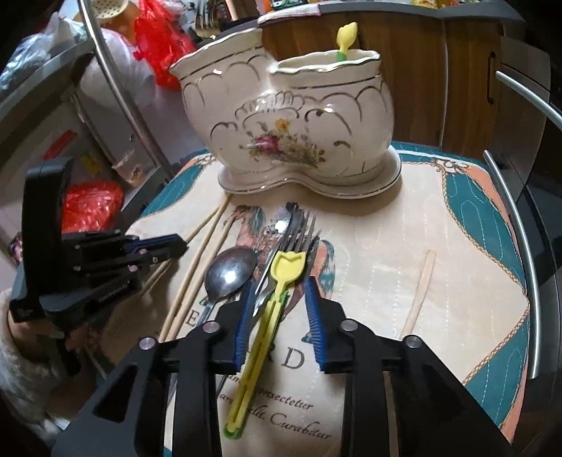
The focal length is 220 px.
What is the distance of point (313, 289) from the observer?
11.2 centimetres

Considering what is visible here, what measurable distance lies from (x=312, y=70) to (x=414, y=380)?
0.15 m

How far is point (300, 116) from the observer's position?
12.5cm

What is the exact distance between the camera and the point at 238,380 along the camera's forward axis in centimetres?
11.3

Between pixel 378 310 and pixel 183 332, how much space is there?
14.3cm

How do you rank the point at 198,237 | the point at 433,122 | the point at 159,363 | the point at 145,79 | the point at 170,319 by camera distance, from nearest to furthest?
the point at 159,363, the point at 170,319, the point at 198,237, the point at 145,79, the point at 433,122

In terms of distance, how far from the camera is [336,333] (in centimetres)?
7.8

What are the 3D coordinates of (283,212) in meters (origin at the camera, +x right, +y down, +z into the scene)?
(0.002, -0.018, 0.194)

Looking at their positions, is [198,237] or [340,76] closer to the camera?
[340,76]

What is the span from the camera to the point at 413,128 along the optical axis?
0.81 m

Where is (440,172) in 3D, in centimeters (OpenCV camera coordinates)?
(16.2, -6.1, 17.0)

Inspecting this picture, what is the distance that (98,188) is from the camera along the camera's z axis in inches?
15.55

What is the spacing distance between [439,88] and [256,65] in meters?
0.98

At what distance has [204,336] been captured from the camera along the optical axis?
0.07 metres

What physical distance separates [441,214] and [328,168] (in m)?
0.10

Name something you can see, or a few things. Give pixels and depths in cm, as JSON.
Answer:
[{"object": "lone chopstick", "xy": [420, 292], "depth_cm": 11.6}, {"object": "yellow tulip-headed utensil", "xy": [267, 327], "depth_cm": 12.9}]

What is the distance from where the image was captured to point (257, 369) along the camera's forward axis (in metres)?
0.11

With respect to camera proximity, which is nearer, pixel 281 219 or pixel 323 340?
pixel 323 340
